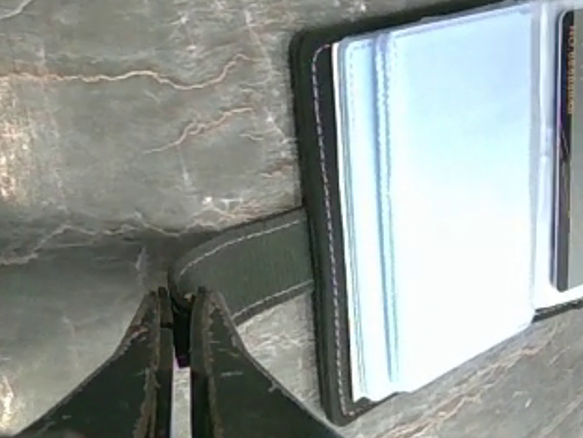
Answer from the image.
which is nearer, the spot at (416, 410) or the spot at (252, 217) I'd say the spot at (252, 217).
From this vantage point, how far off is the spot at (323, 13)? About 171 mm from the camera.
Tell me if the spot at (271, 75) is nearer to the camera than 400 mm. True or false? True.
From the camera's point of view, is the spot at (481, 88) or the spot at (148, 241) farther away? The spot at (481, 88) is the farther one.
please estimate depth for the spot at (142, 254) 155 mm.
distance from the spot at (481, 88) to the spot at (416, 410)? 97 mm
